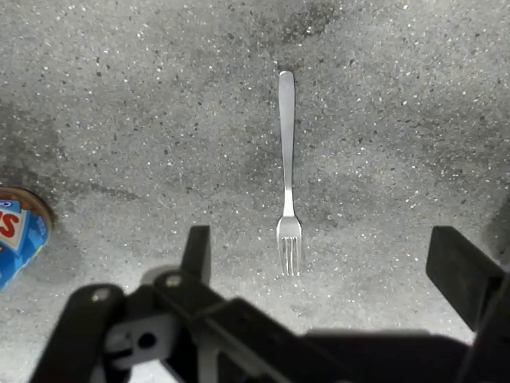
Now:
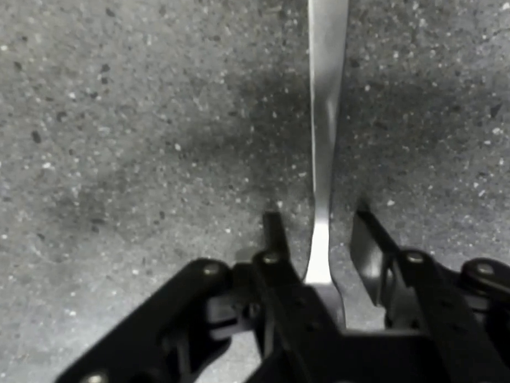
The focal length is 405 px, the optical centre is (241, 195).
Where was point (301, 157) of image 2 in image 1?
[278, 160]
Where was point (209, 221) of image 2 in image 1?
[238, 188]
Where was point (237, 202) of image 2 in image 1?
[251, 180]
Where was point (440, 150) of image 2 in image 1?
[338, 157]
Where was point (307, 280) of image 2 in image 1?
[284, 215]
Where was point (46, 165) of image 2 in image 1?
[169, 163]
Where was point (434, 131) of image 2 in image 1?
[335, 149]
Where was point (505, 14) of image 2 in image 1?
[358, 103]
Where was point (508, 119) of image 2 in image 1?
[366, 143]
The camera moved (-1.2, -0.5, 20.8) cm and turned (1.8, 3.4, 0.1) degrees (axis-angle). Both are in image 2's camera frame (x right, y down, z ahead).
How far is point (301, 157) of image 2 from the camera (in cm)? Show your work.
Same point in image 1: (278, 160)
Lens distortion: small
With the camera's turn undone = (278, 160) rotated by (-1.8, -3.4, -0.1) degrees = (254, 173)
Shift in x = 254 - 301 = -47 px
Pixels from centre = 254 - 241 = 13 px
Depth = (focal length * move right - pixels from centre * move ahead) / shift = (405 * (-1.2) - 13 * 20.8) / (-47) = (-486 - 270.4) / (-47) = -756.4 / (-47) = 16.1 cm
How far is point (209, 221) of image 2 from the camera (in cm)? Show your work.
Same point in image 1: (238, 188)
Lens distortion: small
With the camera's turn undone = (238, 188) rotated by (-1.8, -3.4, -0.1) degrees = (214, 201)
Shift in y = 201 - 221 = -20 px
Pixels from centre = 201 - 195 = 6 px
Depth = (focal length * move down - pixels from centre * move ahead) / shift = (405 * (-0.5) - 6 * 20.8) / (-20) = (-202.5 - 124.8) / (-20) = -327.3 / (-20) = 16.4 cm
